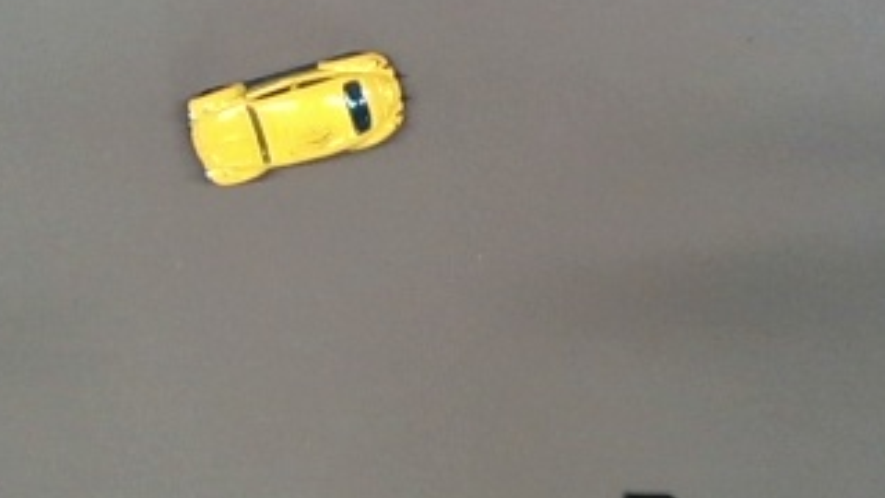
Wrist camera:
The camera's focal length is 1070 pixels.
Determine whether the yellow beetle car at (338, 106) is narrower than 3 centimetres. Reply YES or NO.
NO.
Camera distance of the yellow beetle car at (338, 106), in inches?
The camera sees the yellow beetle car at (338, 106) at a depth of 20.0 inches.
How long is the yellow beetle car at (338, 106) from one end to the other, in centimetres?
The estimated length of the yellow beetle car at (338, 106) is 10.5 centimetres.
